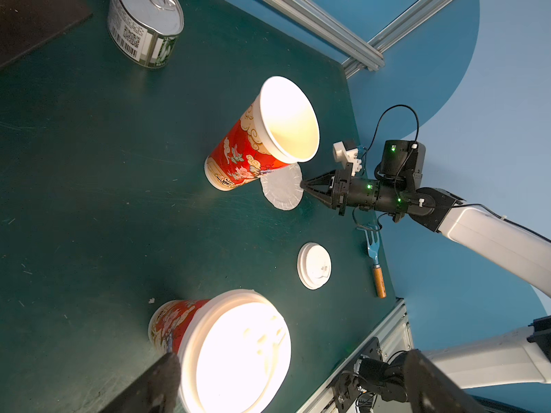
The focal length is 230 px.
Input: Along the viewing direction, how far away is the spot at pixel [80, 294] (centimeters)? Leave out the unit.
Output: 25.5
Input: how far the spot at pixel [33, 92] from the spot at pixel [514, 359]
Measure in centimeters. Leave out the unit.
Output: 66.2
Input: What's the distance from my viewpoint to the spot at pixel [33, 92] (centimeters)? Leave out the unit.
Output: 26.9
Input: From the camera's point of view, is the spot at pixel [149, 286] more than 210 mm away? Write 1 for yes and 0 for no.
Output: 1
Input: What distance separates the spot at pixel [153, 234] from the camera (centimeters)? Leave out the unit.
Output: 30.8
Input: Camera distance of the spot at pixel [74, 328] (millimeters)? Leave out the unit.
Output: 246
